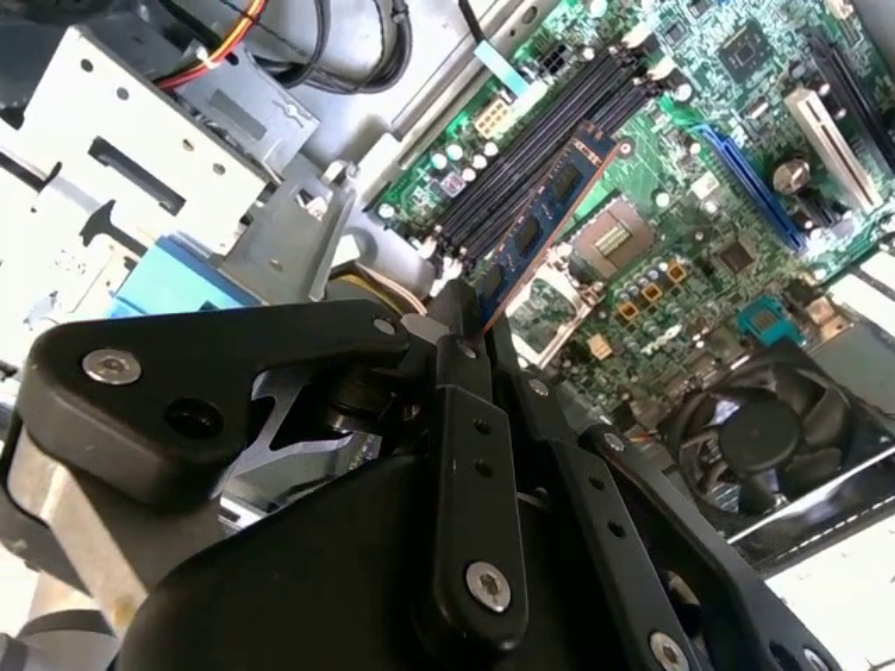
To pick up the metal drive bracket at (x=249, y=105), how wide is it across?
approx. 0.034 m
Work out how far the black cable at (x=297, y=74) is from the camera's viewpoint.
approx. 0.271 m
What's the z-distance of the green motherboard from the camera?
approx. 0.334 m
